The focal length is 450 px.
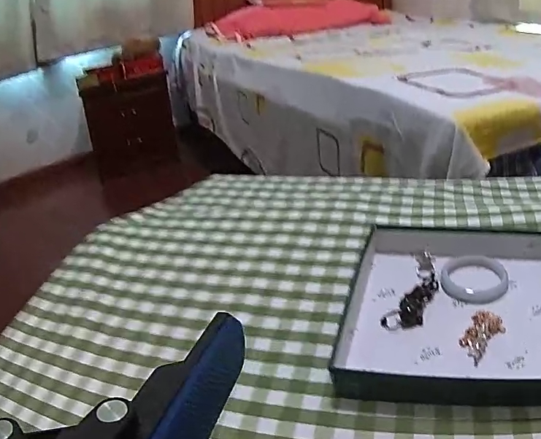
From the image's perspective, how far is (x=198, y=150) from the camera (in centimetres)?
239.3

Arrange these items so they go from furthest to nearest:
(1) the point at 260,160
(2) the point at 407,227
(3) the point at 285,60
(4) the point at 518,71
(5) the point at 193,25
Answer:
(5) the point at 193,25 > (1) the point at 260,160 > (3) the point at 285,60 > (4) the point at 518,71 > (2) the point at 407,227

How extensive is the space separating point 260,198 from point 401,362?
0.404 metres

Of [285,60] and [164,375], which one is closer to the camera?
[164,375]

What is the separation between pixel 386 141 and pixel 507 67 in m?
0.523

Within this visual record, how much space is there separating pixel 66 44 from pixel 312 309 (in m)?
2.230

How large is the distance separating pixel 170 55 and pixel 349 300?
90.15 inches

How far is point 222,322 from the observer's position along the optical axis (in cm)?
11.4

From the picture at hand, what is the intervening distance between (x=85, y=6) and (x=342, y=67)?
1.695 metres

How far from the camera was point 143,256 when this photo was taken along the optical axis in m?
0.561

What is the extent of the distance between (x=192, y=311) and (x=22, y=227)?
183.4 centimetres

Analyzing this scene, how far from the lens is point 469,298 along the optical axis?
0.390 m

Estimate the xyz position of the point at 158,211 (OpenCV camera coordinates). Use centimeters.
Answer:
(-17.4, -1.1, 67.8)

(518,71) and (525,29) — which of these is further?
(525,29)

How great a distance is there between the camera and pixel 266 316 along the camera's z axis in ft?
1.408

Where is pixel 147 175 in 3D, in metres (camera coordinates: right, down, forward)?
(-0.630, -0.210, 2.194)

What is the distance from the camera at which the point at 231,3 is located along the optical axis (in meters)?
2.388

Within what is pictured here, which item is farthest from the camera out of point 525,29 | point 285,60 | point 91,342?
point 525,29

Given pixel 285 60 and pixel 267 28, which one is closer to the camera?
pixel 285 60

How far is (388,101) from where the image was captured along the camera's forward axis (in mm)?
814

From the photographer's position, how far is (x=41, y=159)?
7.687 ft

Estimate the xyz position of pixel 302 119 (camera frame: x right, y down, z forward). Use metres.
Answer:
(0.078, -0.256, 1.132)

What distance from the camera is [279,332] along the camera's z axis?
408 millimetres
